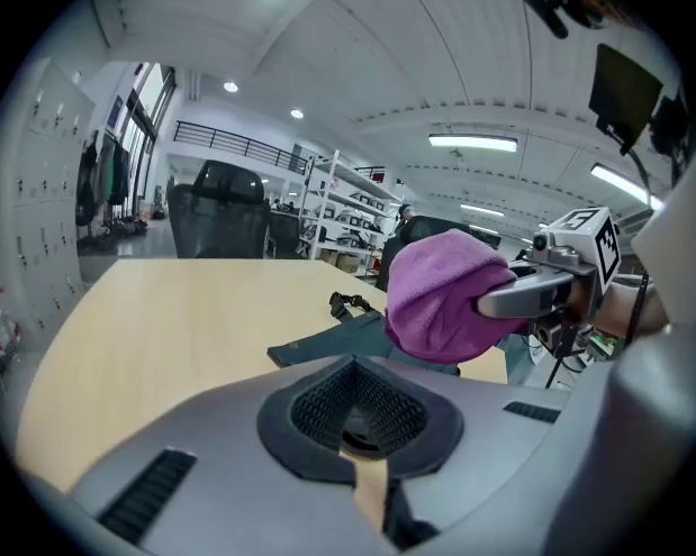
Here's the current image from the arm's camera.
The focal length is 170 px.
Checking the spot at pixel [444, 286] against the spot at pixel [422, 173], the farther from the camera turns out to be the spot at pixel [422, 173].
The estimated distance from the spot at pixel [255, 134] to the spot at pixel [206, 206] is 18.7 feet.
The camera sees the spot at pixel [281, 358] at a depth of 0.9 feet.
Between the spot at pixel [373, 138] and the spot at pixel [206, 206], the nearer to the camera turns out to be the spot at pixel [206, 206].
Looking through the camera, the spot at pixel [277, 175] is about 16.6 feet away.
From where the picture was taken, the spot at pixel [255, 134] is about 12.8 feet away.
